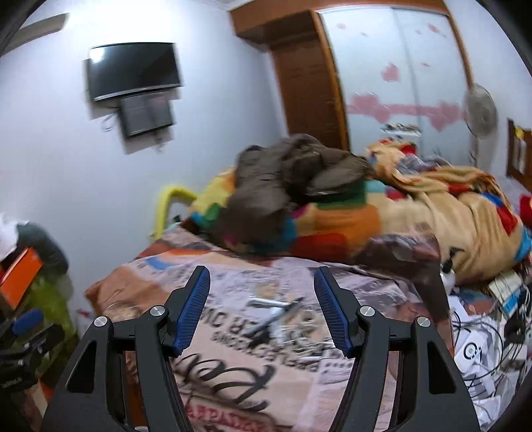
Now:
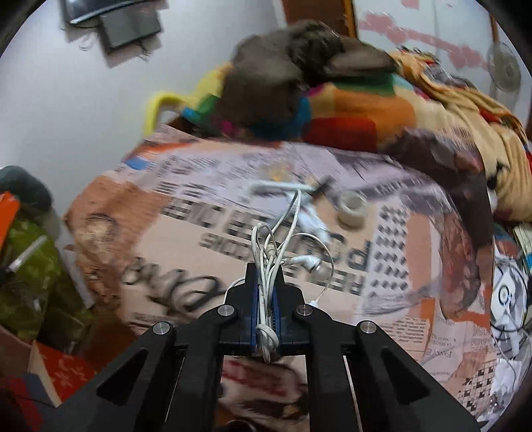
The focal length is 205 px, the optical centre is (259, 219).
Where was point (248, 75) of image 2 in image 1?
[246, 206]
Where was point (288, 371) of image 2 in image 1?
[268, 417]
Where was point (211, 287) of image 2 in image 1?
[218, 365]
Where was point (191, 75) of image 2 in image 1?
[199, 169]
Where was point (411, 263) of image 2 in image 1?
hidden
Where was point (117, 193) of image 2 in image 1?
[141, 288]
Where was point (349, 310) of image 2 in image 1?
[309, 381]
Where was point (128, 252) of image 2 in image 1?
hidden
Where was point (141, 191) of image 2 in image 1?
[162, 290]
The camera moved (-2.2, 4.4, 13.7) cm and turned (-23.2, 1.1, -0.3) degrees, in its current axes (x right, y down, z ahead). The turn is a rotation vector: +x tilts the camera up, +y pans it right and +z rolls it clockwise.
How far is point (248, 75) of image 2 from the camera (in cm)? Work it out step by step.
Same point in image 1: (246, 206)
Lens distortion: too large to triangulate
Depth by eye ≈ 32.7 cm
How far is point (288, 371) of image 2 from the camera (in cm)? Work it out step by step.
Same point in image 1: (268, 417)
Lens distortion: too large to triangulate
Depth by eye ≈ 15.8 cm
